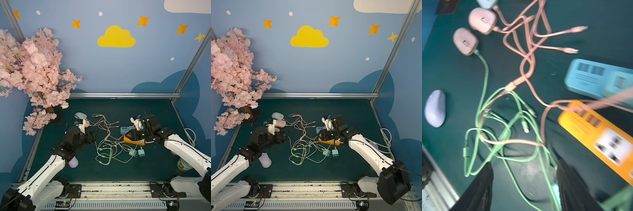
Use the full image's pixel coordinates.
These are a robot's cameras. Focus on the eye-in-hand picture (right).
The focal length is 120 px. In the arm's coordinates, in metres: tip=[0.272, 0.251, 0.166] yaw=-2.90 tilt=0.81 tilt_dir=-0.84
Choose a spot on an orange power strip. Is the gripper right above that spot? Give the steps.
Orange power strip: pixel (622, 155)
Spot straight below the gripper: (559, 148)
Error right in the picture ≈ 0.089 m
Error up in the picture ≈ -0.001 m
Picture right, in the arm's axes = (cos(yaw), sin(yaw)) = (cos(-2.90), sin(-2.90)) = (-0.971, -0.239)
Picture up, in the arm's axes = (-sin(yaw), cos(yaw)) = (0.239, -0.971)
Move = error right × picture right + error up × picture up = 0.089 × (-0.971, -0.239) + (-0.001) × (0.239, -0.971) = (-0.087, -0.020) m
New position = tip + move = (0.272, 0.251) + (-0.087, -0.020) = (0.185, 0.231) m
Length of the move = √((-0.087)² + (-0.020)²) = 0.089 m
Lined up (within 0.02 m)? 0.089 ≥ 0.02, so no
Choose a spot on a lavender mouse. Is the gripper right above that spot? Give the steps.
Lavender mouse: pixel (435, 107)
Spot straight below the gripper: (559, 148)
Error right in the picture ≈ -0.362 m
Error up in the picture ≈ 0.091 m
Picture right, in the arm's axes = (cos(yaw), sin(yaw)) = (cos(-2.90), sin(-2.90)) = (-0.971, -0.239)
Picture up, in the arm's axes = (-sin(yaw), cos(yaw)) = (0.239, -0.971)
Move = error right × picture right + error up × picture up = -0.362 × (-0.971, -0.239) + 0.091 × (0.239, -0.971) = (0.373, -0.002) m
New position = tip + move = (0.272, 0.251) + (0.373, -0.002) = (0.645, 0.249) m
Length of the move = √(0.373² + (-0.002)²) = 0.373 m
Lined up (within 0.02 m)? 0.373 ≥ 0.02, so no
